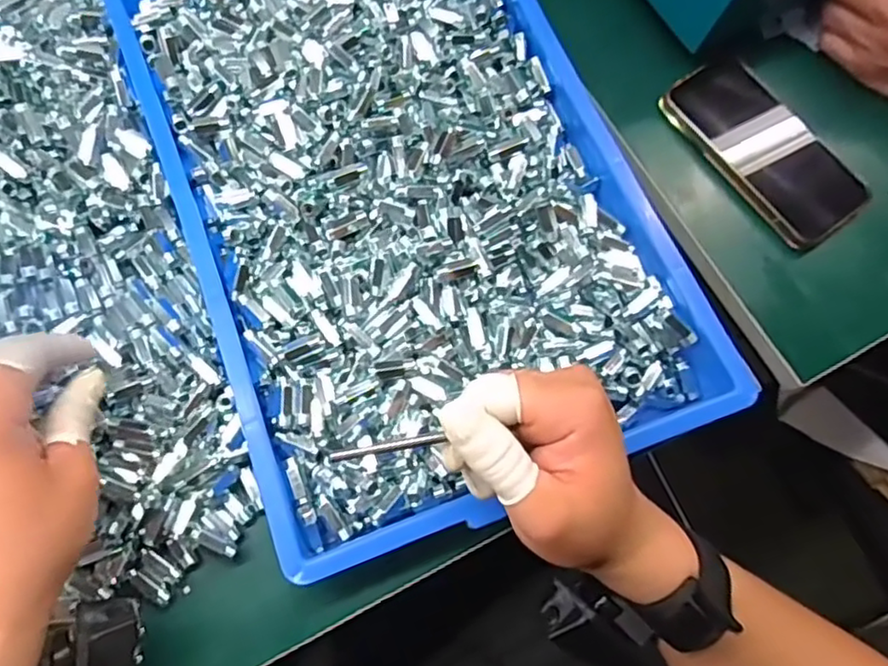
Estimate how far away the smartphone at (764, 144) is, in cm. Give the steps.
Edges: (690, 73), (840, 228)
Actual size parallel to the image plane ≈ 15.9 cm
Apparent size = √((840 - 690)² + (228 - 73)²) = 216 px
Focal length ≈ 650 px
Depth = focal length × actual size / apparent size = 650 × 15.9 / 216 = 47.8 cm
